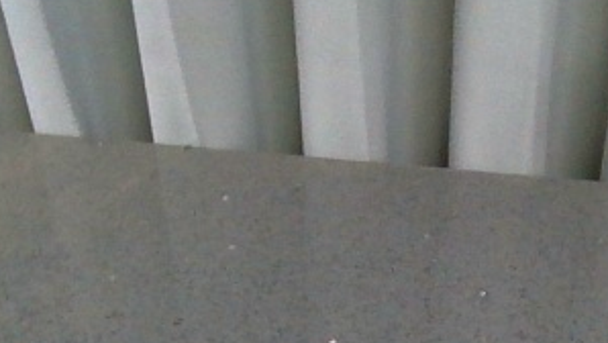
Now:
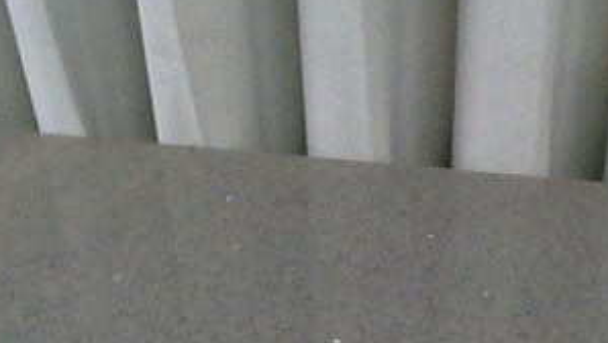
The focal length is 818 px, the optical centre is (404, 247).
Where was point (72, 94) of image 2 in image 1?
[67, 95]
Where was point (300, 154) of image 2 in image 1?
[297, 153]
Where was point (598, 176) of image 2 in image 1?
[595, 175]
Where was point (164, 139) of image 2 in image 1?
[159, 139]
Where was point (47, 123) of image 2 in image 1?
[42, 124]
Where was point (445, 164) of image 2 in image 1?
[442, 163]
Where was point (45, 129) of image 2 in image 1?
[40, 130]
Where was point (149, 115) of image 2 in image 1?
[145, 115]
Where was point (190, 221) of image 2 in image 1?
[186, 221]
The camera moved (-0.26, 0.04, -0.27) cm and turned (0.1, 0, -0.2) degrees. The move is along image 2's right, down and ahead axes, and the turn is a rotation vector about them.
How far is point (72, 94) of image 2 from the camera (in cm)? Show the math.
In image 1: (67, 95)
Lens distortion: small
Corrected for the turn = (67, 95) rotated by (-0.1, 0, 0.2) degrees = (68, 95)
Parallax in x = 68 − 72 = -4 px, too small to triangulate
Depth ≈ 71.0 cm
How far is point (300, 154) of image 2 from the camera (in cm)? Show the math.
In image 1: (297, 153)
Lens distortion: small
Corrected for the turn = (297, 153) rotated by (-0.1, 0, 0.2) degrees = (297, 154)
Parallax in x = 297 − 300 = -3 px, too small to triangulate
Depth ≈ 73.5 cm
